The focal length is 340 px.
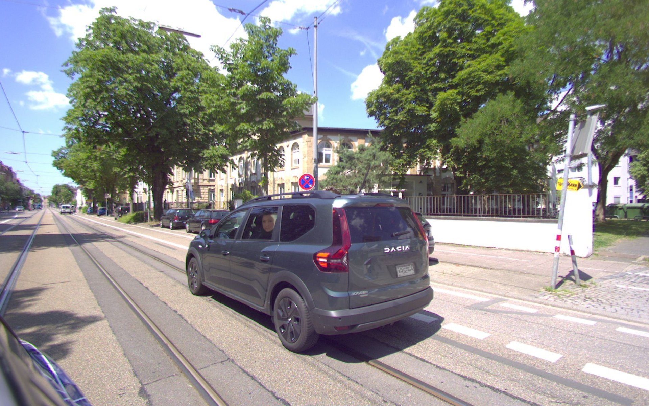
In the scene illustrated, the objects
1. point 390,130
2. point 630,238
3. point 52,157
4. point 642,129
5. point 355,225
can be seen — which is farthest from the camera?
point 52,157

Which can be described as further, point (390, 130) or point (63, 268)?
point (390, 130)

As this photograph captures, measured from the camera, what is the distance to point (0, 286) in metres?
6.38

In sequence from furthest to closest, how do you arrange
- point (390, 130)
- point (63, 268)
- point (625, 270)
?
point (390, 130) → point (63, 268) → point (625, 270)

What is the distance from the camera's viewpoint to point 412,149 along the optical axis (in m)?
22.5

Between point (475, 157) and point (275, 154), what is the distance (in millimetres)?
13067

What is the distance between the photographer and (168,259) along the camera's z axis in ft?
31.9

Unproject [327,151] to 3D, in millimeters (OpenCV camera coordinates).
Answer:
(674, -4334, 29729)

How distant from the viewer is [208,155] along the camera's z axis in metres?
23.8

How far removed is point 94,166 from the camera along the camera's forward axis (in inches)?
1883

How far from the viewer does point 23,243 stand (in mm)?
14378

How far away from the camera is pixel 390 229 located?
2.67 m

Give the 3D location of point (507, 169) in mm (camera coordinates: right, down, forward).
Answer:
(9717, -1619, 17447)

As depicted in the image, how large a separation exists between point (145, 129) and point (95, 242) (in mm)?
14464

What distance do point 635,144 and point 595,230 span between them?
5.36 metres

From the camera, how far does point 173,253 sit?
11003 millimetres

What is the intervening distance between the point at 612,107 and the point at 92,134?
3443cm

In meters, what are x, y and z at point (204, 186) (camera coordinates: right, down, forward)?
(-18.03, -2.30, 53.01)

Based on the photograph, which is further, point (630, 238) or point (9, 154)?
point (9, 154)

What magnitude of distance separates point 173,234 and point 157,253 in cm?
995

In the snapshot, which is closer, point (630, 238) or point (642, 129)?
point (642, 129)

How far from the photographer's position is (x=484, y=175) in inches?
747

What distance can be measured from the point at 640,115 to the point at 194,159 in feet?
85.7
